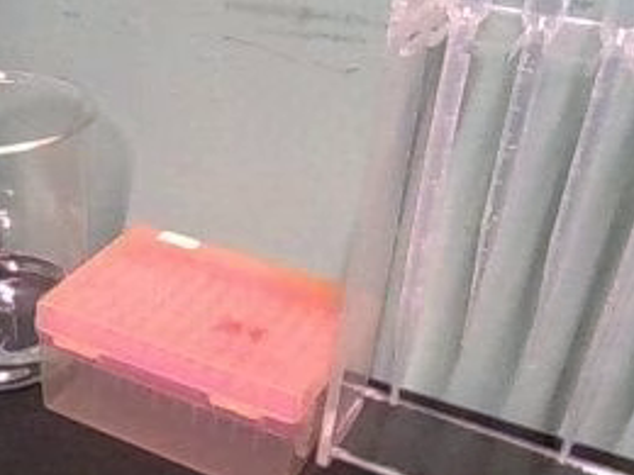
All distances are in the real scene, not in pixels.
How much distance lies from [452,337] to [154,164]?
6.00 inches

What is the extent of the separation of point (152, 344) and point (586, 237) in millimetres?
170

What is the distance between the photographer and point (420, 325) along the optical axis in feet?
1.40

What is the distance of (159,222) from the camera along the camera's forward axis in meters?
0.45

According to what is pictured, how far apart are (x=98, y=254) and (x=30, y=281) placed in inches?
1.44

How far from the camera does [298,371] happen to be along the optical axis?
1.182 feet

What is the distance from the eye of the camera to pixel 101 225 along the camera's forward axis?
0.46 m

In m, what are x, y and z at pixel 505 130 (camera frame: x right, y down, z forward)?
(0.068, -0.040, 0.376)

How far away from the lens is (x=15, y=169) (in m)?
0.35

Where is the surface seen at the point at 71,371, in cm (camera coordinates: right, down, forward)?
(-9.9, 5.5, 38.0)

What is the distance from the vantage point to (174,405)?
1.201ft

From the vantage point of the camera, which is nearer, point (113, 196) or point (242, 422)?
point (242, 422)

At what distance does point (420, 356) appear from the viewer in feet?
1.42

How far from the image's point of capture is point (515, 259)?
400mm

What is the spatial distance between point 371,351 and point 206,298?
0.261 feet

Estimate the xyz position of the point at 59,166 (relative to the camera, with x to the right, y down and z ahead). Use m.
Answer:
(-0.101, -0.028, 0.369)

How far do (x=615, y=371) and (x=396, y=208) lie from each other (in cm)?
10.8

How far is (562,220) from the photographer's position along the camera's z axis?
385 mm

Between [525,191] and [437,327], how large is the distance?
0.07 metres
